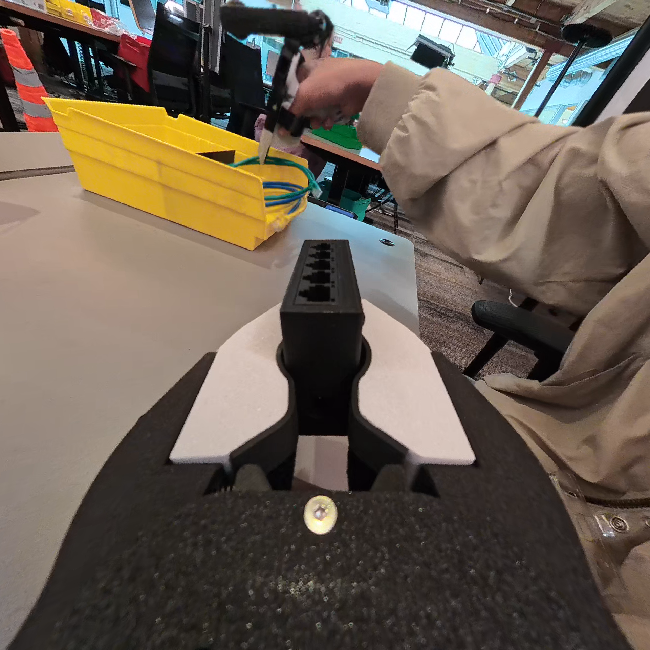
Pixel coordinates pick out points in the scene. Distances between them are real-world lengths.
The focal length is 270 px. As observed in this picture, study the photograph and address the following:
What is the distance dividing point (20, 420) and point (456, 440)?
9.29 inches

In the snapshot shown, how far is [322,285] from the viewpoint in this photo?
0.288ft

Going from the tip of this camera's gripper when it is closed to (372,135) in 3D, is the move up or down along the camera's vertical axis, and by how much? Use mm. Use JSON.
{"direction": "up", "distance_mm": 257}

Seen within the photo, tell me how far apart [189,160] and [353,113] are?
0.826ft

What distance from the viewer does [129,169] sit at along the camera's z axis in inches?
14.00

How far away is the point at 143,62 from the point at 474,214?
9.921 feet

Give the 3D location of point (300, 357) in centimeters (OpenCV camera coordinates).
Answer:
(-0.7, 1.0, 8.4)

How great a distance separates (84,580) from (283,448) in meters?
0.04

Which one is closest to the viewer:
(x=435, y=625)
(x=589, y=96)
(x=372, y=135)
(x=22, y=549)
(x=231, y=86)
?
(x=435, y=625)

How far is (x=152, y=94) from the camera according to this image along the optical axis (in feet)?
7.13

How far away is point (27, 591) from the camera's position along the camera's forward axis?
0.12 m

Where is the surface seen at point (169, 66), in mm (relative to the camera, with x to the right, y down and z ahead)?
(-1258, -2086, 2201)

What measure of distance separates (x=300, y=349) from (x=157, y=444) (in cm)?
4.3

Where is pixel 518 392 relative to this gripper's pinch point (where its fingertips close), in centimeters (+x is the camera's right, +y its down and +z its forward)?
(23.4, 9.1, 18.6)

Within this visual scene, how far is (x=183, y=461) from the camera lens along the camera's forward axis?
61mm

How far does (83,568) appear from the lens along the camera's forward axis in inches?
1.80

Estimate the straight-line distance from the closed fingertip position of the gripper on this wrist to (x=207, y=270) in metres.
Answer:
0.24

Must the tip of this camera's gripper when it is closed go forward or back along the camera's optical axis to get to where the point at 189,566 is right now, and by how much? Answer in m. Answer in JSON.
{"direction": "back", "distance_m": 0.100}

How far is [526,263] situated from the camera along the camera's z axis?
0.34m

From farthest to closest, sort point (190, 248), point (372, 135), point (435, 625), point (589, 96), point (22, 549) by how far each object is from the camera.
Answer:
point (589, 96) > point (372, 135) > point (190, 248) > point (22, 549) > point (435, 625)

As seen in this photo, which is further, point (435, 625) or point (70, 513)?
point (70, 513)

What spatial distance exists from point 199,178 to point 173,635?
40.2cm

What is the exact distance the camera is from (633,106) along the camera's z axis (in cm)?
38.7

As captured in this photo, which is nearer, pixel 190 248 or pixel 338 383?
pixel 338 383

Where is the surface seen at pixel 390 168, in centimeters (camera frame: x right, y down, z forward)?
(8.9, -21.3, 37.2)

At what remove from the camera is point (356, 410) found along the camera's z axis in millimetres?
73
